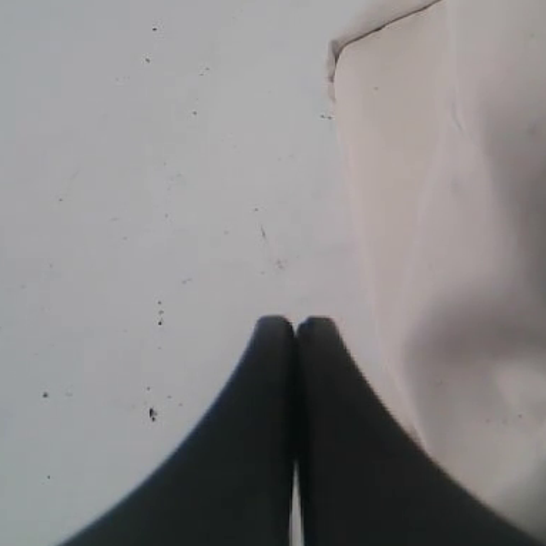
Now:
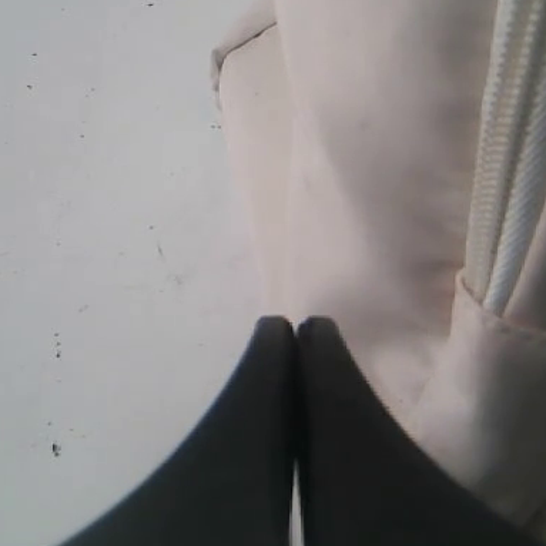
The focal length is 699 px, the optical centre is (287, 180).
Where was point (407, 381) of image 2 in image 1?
[531, 398]
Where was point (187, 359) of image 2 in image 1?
hidden
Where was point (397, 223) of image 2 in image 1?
out of view
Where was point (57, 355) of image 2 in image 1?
[159, 323]
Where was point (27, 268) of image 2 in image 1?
[136, 235]
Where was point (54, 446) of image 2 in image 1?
[151, 411]
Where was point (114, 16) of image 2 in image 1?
out of view
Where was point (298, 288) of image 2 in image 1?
[423, 289]
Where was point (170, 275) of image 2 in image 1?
[272, 259]
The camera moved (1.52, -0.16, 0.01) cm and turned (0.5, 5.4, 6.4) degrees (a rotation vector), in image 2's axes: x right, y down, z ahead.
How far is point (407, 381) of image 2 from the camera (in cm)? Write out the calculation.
Same point in image 1: (531, 398)
Lens distortion: small
Without the rotation = (531, 398) rotated by (-0.5, -5.4, -6.4) degrees = (482, 374)
Parallax in x = 482 − 407 = 75 px
Pixels from centre = 482 − 287 = 195 px
Depth = (focal length × move right − pixels from centre × move ahead) ÷ parallax = (699 × 1.52 − 195 × 0.01) ÷ 75 = (1062.48 − 1.95) ÷ 75 = 1060.53 ÷ 75 = 14.1 cm
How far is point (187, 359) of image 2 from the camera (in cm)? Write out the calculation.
Same point in image 1: hidden, so can't triangulate
Depth by eye ≈ 21.5 cm
